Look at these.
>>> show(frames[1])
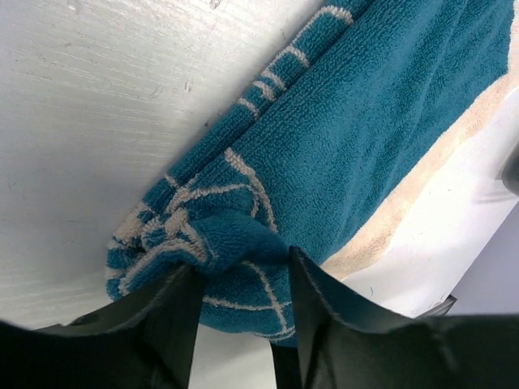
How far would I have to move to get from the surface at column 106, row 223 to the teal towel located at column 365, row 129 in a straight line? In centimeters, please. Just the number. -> 12.9
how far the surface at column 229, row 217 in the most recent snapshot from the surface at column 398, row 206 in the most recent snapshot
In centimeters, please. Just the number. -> 18.5
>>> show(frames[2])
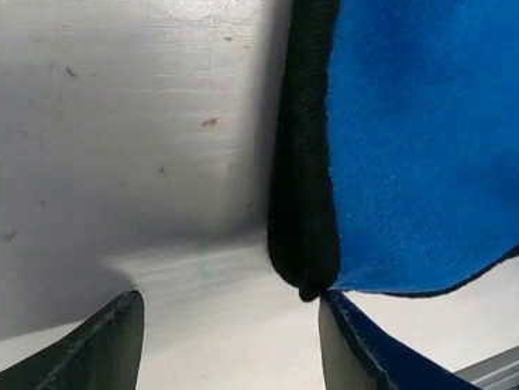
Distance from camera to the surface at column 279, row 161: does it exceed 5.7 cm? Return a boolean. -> True
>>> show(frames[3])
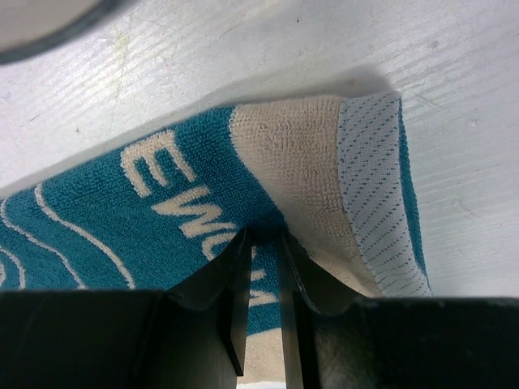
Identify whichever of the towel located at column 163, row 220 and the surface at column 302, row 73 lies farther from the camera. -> towel located at column 163, row 220
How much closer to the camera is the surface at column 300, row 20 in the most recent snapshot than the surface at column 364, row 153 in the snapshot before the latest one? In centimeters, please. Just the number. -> 4.3
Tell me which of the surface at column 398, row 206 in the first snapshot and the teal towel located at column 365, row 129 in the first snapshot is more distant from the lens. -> surface at column 398, row 206 in the first snapshot
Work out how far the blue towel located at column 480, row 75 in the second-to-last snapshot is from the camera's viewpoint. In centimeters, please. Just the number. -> 14.7
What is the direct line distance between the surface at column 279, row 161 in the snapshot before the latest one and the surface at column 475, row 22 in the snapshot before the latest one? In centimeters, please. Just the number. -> 5.8
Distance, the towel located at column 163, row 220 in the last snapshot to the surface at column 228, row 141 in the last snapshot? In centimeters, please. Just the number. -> 5.3
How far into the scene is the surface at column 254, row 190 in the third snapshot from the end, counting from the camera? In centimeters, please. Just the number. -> 13.8
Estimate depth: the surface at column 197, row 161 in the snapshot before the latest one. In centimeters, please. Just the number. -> 13.0
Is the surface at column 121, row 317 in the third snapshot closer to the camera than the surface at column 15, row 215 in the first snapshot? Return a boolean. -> True
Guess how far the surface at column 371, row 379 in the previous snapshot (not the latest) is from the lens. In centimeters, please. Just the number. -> 8.7
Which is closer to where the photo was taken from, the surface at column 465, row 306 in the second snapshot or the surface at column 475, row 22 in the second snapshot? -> surface at column 475, row 22 in the second snapshot
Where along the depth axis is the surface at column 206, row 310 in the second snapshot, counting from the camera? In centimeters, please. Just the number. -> 16.7
